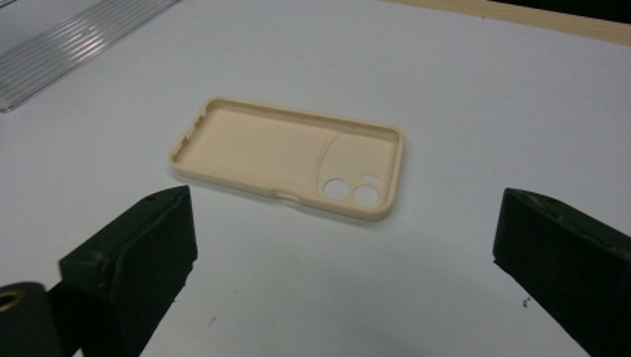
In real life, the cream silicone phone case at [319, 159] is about 16.9 cm long.
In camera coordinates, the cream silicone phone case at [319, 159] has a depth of 24.3 cm.
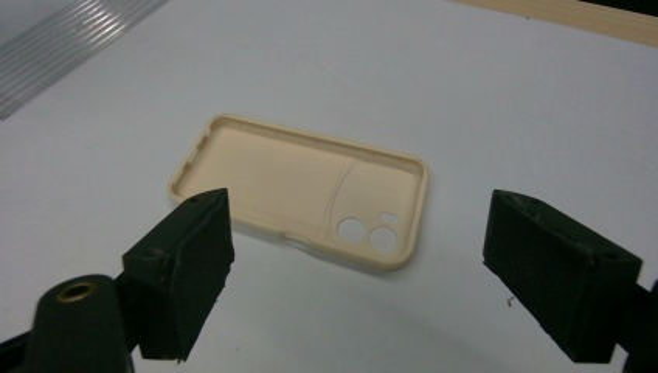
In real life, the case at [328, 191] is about 17.0 cm long.
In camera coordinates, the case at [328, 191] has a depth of 23.0 cm.
